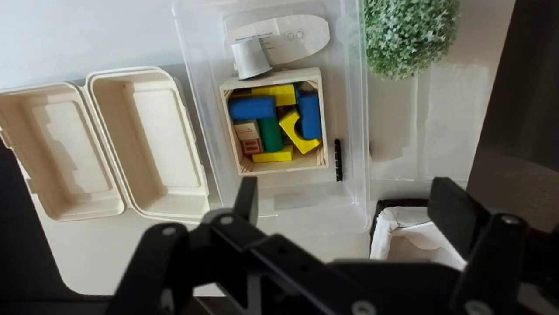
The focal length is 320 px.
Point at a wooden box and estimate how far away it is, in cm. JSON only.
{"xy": [284, 166], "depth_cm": 47.7}
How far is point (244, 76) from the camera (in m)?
0.428
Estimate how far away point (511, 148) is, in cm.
126.4
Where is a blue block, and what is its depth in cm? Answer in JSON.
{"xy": [252, 107], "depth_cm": 43.2}
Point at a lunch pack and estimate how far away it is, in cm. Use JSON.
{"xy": [163, 140], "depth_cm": 50.9}
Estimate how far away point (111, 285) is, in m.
0.668
